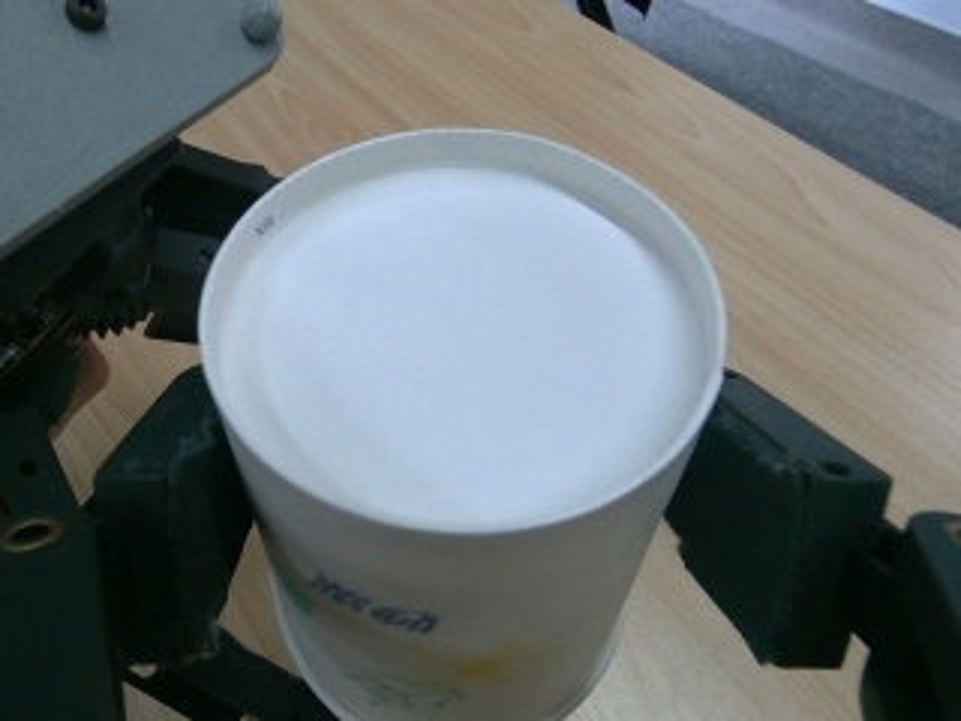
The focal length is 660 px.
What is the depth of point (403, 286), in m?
0.077
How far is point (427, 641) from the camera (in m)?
0.072
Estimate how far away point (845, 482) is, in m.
0.066
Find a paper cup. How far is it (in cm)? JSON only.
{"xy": [463, 331], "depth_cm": 7.3}
